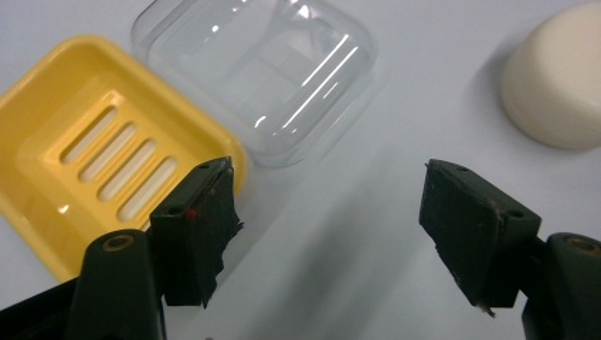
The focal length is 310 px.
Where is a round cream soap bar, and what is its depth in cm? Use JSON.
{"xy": [552, 74], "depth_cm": 13.1}
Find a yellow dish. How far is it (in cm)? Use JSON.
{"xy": [105, 136], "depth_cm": 17.3}
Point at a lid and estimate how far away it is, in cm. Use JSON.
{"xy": [268, 60], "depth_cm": 19.0}
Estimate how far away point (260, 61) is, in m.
0.190
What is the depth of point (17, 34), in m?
0.218
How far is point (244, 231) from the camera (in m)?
0.160
